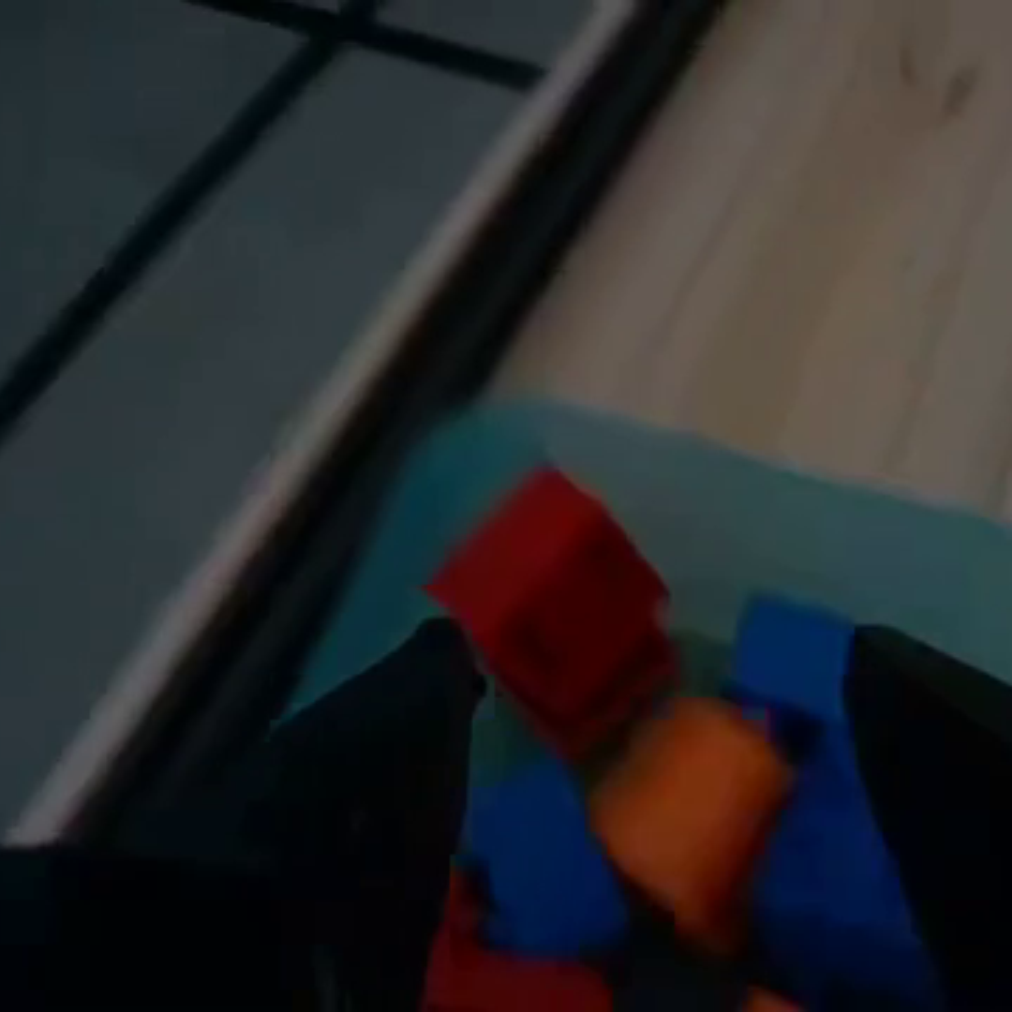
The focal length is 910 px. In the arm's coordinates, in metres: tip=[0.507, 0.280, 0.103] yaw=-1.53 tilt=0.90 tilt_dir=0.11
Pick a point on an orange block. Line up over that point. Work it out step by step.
Orange block: pixel (684, 802)
Where the gripper would land: (680, 791)
Gap right in the image ≈ 0.001 m
Gap up in the image ≈ -0.002 m
Image right, in the arm's axes = (cos(yaw), sin(yaw)) = (cos(-1.53), sin(-1.53)) = (0.041, -0.999)
Image up, in the arm's axes = (-sin(yaw), cos(yaw)) = (0.999, 0.041)
Move = gap right * image right + gap up * image up = 0.001 * (0.041, -0.999) + (-0.002) * (0.999, 0.041) = (-0.002, -0.001) m
New position = tip + move = (0.507, 0.280) + (-0.002, -0.001) = (0.505, 0.279) m
Distance to move = sqrt((-0.002)^2 + (-0.001)^2) = 0.002 m
Lined up before the move (within 0.02 m)? 0.002 < 0.02, so yes
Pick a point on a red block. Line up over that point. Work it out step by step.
Red block: pixel (552, 591)
Where the gripper would land: (680, 791)
Gap right in the image ≈ -0.019 m
Gap up in the image ≈ 0.026 m
Image right, in the arm's axes = (cos(yaw), sin(yaw)) = (cos(-1.53), sin(-1.53)) = (0.041, -0.999)
Image up, in the arm's axes = (-sin(yaw), cos(yaw)) = (0.999, 0.041)
Move = gap right * image right + gap up * image up = -0.019 * (0.041, -0.999) + 0.026 * (0.999, 0.041) = (0.025, 0.020) m
New position = tip + move = (0.507, 0.280) + (0.025, 0.020) = (0.532, 0.300) m
Distance to move = sqrt(0.025^2 + 0.020^2) = 0.032 m
Lined up before the move (within 0.02 m)? 0.032 >= 0.02, so no
